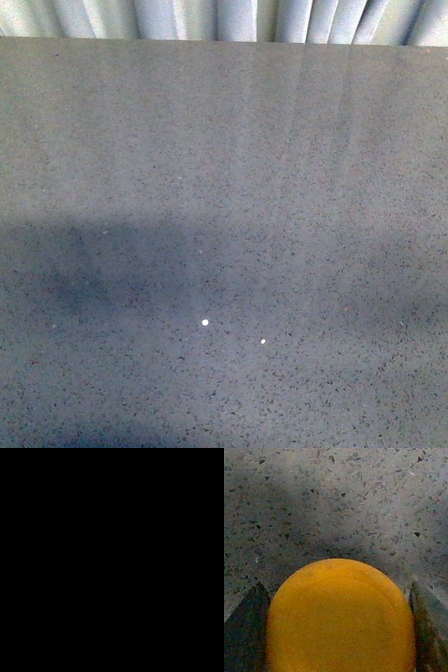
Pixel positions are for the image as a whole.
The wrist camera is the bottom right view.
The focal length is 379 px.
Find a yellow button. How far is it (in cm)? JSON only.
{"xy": [340, 640], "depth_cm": 8.6}
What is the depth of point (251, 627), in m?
0.080
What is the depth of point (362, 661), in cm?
8.4
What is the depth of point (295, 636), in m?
0.087
